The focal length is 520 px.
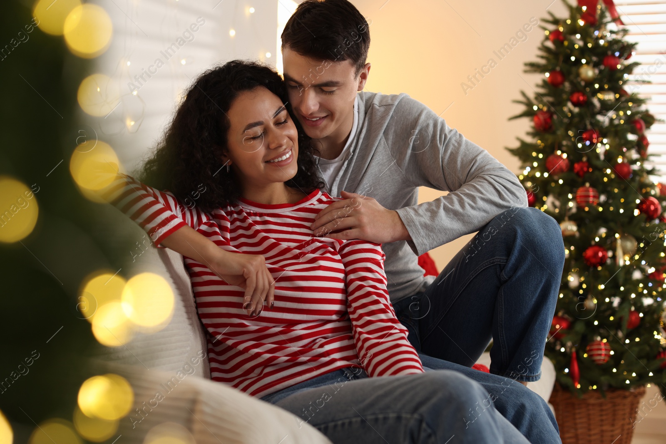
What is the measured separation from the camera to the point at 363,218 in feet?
3.71

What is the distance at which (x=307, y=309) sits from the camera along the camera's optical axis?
40.3 inches

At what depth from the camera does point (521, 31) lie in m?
3.17

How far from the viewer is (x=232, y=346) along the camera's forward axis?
100 cm

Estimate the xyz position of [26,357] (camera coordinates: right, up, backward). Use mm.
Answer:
(-233, -103, -397)

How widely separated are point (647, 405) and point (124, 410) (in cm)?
303

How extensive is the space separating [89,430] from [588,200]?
2.22 m

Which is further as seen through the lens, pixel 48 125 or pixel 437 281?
pixel 437 281

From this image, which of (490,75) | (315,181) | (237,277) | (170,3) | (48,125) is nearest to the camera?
(48,125)

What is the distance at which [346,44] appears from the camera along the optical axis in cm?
132

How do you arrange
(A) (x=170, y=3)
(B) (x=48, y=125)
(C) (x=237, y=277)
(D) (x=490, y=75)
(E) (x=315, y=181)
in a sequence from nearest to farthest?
(B) (x=48, y=125)
(C) (x=237, y=277)
(E) (x=315, y=181)
(A) (x=170, y=3)
(D) (x=490, y=75)

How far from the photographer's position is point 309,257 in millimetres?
1074

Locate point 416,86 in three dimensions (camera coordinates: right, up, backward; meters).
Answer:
(0.54, 0.88, -3.41)

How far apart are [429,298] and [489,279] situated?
0.19m

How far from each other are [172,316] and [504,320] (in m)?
0.78

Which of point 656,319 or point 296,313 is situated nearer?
point 296,313

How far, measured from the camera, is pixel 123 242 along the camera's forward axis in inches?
18.6

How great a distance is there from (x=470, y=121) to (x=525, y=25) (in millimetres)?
639

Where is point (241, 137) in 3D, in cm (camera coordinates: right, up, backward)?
(-20, 18, -112)

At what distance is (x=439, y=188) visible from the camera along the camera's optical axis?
1.57 metres

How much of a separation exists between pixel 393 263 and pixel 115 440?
1.06 m

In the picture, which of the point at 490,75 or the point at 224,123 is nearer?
the point at 224,123

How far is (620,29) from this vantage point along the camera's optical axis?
2.34 meters
